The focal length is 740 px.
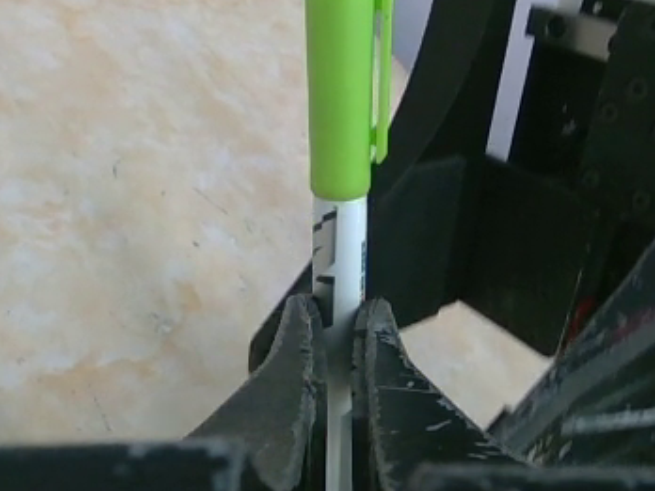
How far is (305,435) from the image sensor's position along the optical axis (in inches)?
3.21

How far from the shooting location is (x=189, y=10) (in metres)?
0.554

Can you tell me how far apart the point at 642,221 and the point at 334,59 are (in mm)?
104

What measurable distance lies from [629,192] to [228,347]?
22.0 cm

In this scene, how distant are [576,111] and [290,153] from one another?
31.8 cm

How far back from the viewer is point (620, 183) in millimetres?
186

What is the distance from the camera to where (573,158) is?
0.208 m

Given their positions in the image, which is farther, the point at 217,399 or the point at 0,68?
the point at 0,68

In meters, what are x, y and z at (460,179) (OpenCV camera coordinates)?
(0.038, -0.019, 0.209)

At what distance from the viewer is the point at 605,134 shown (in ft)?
0.609

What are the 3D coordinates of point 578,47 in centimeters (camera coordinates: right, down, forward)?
(6.8, -5.3, 19.4)

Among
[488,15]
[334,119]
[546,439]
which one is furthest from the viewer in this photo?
[488,15]

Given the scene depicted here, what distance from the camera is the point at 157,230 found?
0.376 meters

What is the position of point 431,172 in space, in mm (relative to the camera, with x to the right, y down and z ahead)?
(28, -20, 200)

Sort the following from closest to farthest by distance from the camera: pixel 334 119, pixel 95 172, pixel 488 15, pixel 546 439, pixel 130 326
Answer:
1. pixel 334 119
2. pixel 546 439
3. pixel 488 15
4. pixel 130 326
5. pixel 95 172

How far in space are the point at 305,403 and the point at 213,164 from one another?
14.34 inches

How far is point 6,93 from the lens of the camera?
0.375 metres

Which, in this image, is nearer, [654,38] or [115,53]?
[654,38]

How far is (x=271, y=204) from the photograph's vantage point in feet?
1.485

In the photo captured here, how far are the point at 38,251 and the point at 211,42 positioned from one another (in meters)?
0.271

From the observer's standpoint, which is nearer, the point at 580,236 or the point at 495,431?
the point at 495,431

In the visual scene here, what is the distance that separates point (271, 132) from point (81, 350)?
0.808 ft

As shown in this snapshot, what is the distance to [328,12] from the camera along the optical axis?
0.381 ft
